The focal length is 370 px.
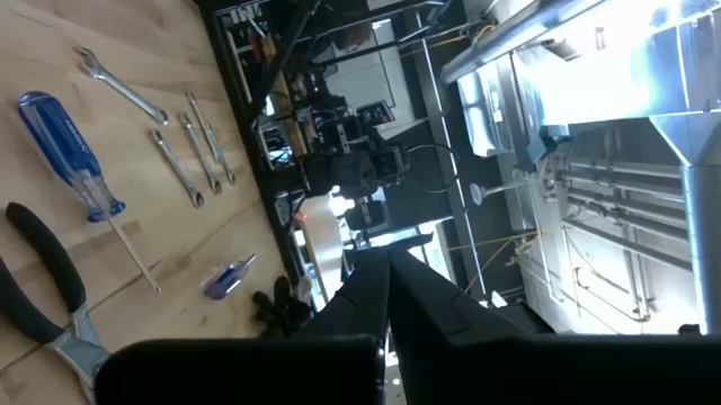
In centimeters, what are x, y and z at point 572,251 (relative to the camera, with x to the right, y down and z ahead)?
(199.1, 48.5, 340.3)

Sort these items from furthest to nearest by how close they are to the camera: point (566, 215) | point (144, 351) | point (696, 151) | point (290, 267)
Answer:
point (566, 215)
point (696, 151)
point (290, 267)
point (144, 351)

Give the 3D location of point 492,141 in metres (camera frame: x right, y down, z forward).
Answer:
(1.328, -0.577, 3.642)

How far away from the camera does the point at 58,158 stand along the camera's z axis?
244 mm

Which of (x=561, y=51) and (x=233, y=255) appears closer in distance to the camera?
(x=233, y=255)

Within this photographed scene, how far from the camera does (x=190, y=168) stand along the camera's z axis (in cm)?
46.3

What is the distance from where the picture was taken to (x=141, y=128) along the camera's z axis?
374 millimetres

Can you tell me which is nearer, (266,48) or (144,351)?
(144,351)

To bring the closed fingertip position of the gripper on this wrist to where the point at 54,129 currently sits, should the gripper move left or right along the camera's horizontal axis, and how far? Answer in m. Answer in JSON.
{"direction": "left", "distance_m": 0.212}

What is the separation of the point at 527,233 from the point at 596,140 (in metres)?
1.364

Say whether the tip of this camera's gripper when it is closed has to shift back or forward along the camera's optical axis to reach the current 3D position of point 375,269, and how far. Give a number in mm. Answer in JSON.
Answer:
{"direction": "back", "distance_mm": 21}

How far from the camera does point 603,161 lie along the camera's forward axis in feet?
9.325

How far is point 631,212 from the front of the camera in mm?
2743

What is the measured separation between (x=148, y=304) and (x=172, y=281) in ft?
0.154

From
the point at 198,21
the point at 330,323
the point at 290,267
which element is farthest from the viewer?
the point at 290,267

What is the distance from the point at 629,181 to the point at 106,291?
10.503ft

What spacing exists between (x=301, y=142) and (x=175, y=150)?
58.34 inches

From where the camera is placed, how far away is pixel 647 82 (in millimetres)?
1847

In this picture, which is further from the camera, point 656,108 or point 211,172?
point 656,108

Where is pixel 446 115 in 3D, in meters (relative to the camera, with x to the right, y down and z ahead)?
(0.947, -0.908, 3.971)

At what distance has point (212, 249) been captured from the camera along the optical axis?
460mm

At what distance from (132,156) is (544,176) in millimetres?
3527

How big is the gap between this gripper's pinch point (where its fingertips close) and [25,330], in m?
0.221

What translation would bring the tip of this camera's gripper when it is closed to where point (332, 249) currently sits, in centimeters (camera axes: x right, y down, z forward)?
(-18.9, 32.3, 242.4)

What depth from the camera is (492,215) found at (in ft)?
13.264

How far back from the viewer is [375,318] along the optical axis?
0.065 metres

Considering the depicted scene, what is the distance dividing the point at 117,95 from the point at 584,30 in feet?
8.509
